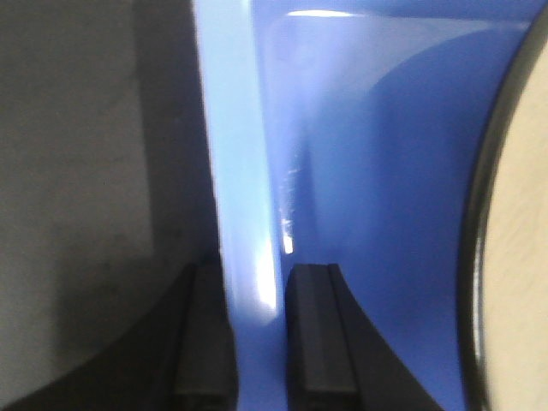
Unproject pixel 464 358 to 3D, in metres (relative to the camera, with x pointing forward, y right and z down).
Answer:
(0.091, 0.043, 0.037)

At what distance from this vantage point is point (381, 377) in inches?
2.82

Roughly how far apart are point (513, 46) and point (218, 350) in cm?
17.3

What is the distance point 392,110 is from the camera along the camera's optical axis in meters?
0.15

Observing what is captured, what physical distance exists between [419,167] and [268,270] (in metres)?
0.09

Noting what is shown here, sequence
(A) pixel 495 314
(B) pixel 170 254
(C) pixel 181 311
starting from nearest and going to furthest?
(C) pixel 181 311, (A) pixel 495 314, (B) pixel 170 254

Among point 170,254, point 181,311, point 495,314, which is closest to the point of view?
point 181,311

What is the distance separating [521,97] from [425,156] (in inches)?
2.37

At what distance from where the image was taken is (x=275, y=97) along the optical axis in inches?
6.24

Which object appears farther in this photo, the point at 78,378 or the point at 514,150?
the point at 514,150

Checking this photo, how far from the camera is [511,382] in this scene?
0.10 meters

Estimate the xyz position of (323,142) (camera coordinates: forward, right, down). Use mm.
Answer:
(153, 22, -16)

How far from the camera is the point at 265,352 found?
0.10 meters

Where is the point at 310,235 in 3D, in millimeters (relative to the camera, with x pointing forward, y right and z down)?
(152, 17, 17)

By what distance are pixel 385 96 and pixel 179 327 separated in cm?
11.1

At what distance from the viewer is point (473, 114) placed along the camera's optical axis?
171 millimetres

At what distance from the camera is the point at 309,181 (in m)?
0.15

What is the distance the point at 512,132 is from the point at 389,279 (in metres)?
0.07

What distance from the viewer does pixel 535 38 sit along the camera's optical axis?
0.327 ft

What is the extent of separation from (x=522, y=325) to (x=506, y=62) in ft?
0.37

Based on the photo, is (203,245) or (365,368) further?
(203,245)

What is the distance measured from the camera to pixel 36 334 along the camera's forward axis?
13.3cm

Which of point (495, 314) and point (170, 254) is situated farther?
point (170, 254)
